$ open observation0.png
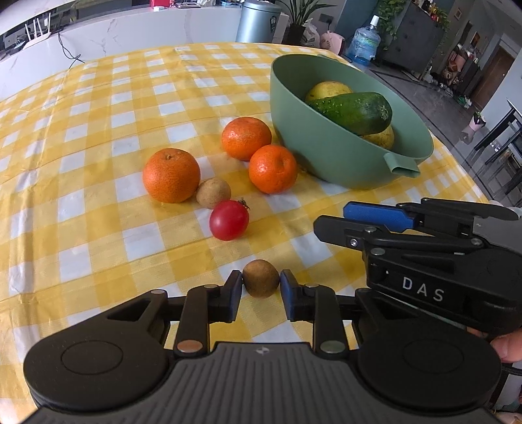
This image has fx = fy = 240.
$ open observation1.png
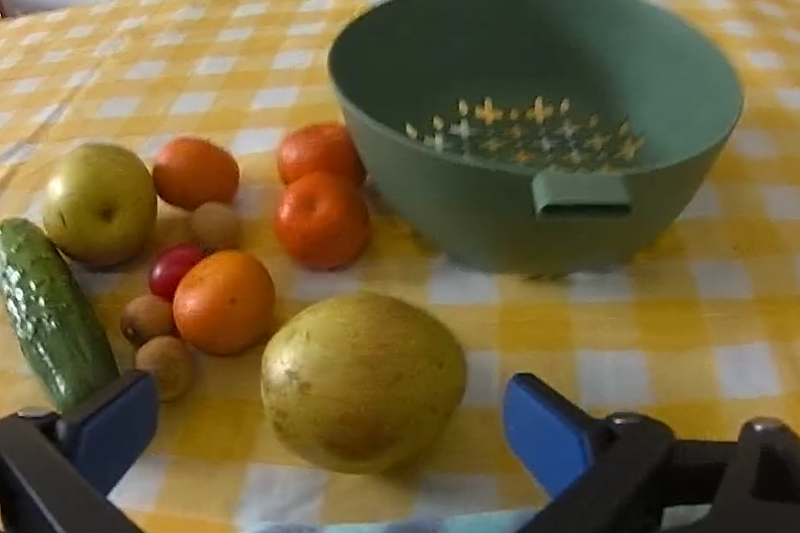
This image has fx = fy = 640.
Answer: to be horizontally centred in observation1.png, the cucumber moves right.
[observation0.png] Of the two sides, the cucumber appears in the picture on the right.
